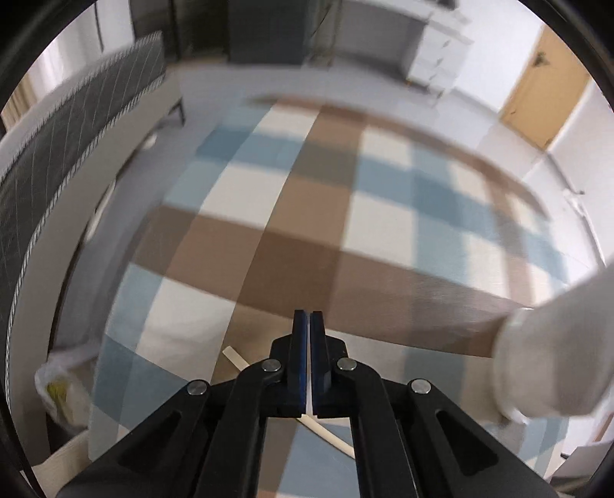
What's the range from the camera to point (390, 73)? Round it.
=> 51 inches
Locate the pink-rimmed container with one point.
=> no pink-rimmed container visible
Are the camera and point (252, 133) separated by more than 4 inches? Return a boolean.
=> true
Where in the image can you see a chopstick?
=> (235, 354)
